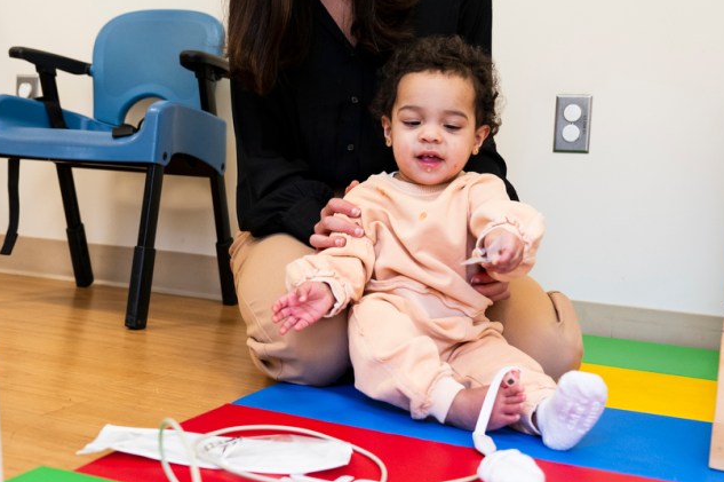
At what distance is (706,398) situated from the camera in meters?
1.37

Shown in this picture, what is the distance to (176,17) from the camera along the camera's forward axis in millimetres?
2101

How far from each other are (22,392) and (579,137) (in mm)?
1181

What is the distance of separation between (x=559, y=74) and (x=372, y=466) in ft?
3.57

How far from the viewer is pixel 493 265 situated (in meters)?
1.21

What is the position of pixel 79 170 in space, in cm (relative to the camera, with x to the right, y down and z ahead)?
(-78, -20, 240)

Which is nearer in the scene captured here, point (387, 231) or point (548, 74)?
point (387, 231)

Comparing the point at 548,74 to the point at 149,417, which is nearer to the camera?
the point at 149,417

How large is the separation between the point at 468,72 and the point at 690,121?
2.16 ft

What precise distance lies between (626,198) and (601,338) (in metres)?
0.31

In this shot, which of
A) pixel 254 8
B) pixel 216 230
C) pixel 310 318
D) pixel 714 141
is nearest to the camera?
pixel 310 318

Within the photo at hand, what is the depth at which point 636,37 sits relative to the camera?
5.67ft

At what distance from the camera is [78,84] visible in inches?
92.8

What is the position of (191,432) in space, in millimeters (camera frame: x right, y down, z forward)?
(-222, 250, 1149)

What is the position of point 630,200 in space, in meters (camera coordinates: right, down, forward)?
(0.58, -0.09, 1.77)

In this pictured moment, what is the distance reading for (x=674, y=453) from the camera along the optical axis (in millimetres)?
1103

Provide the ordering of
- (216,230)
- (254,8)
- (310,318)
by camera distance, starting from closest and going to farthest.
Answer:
(310,318) → (254,8) → (216,230)

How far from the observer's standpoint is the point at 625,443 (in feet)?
3.74

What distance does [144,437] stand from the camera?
108cm

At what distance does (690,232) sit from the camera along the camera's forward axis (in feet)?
5.67

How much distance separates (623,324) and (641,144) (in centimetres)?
39

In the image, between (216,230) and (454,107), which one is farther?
(216,230)

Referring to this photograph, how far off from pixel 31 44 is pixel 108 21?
0.98 feet
